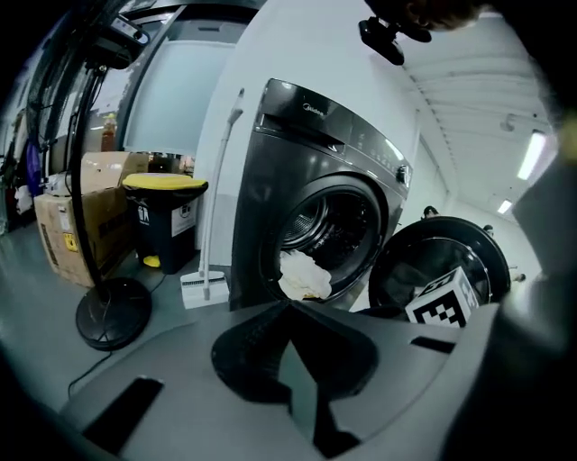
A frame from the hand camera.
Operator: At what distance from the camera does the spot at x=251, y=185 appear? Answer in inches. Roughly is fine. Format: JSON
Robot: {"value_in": 10}
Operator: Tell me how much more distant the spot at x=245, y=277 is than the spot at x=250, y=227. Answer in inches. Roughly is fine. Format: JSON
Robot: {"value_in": 2}
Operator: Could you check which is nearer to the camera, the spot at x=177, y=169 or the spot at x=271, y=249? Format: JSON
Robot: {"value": "spot at x=271, y=249"}
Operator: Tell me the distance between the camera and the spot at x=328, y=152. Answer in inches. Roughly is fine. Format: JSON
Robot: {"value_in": 10}
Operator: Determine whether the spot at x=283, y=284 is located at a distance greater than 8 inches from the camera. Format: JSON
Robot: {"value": true}
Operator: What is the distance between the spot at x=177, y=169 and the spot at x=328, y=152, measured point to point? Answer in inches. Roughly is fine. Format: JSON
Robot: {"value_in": 63}
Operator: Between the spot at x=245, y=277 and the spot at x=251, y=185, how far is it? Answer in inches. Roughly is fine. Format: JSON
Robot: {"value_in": 9}
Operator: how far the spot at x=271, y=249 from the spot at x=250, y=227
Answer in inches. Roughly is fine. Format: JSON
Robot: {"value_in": 3}
